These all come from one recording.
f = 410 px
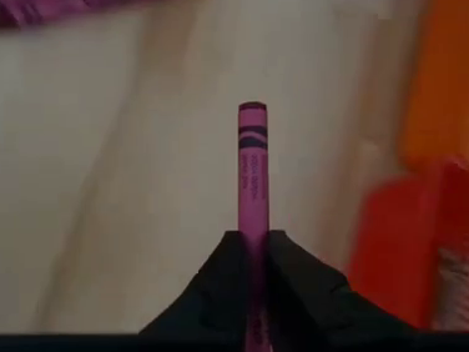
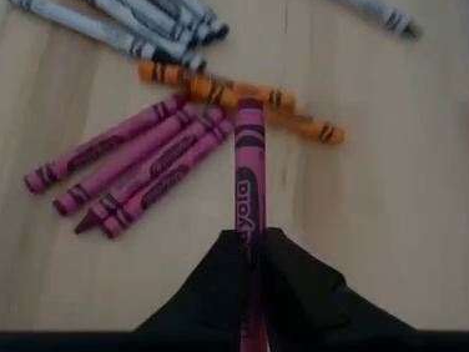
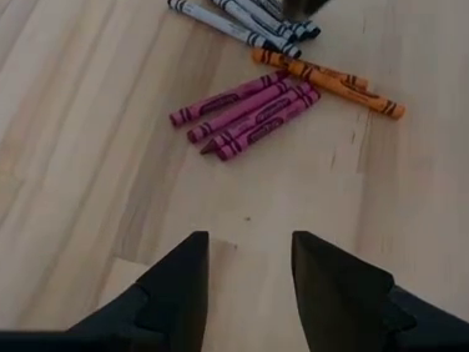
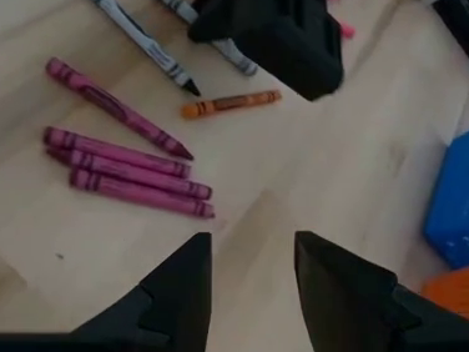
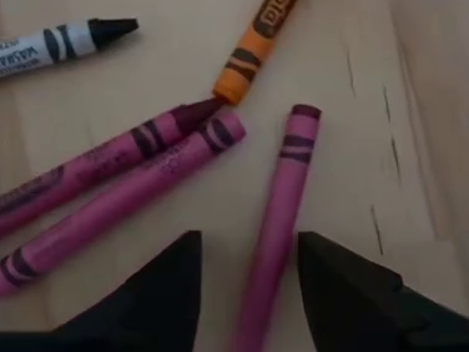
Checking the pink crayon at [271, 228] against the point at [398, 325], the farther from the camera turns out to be the pink crayon at [271, 228].
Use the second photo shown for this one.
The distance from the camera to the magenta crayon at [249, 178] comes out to 4.3 in.
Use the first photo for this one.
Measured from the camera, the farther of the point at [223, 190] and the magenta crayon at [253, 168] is the point at [223, 190].
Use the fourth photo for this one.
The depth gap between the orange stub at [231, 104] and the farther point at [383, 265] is 2.0 in.
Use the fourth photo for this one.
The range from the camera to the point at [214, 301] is 8.9 in.
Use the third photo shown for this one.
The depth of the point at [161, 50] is 11.4 in.
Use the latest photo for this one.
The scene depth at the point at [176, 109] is 4.3 in.
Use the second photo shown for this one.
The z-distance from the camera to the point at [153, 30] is 8.2 in.
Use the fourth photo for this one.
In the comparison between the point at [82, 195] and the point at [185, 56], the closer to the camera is the point at [82, 195].
